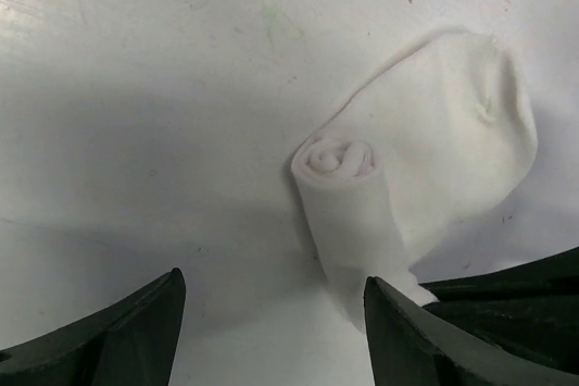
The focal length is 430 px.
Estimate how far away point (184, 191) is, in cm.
15.0
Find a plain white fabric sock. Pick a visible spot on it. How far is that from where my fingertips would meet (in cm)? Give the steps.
Where the fingertips would meet: at (273, 284), depth ~ 14.9 cm
Plain white fabric sock: at (430, 144), depth ~ 18.3 cm
Forward = object depth - fingertip depth = 18.3 - 14.9 = 3.4 cm
Right of the fingertips ~ 6.6 cm
Down from the fingertips ~ -5.6 cm
Total distance = sqrt(forward**2 + right**2 + down**2) = sqrt(3.4**2 + 6.6**2 + (-5.6)**2) = 9.3 cm
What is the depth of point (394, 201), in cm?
18.2
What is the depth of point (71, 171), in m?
0.131
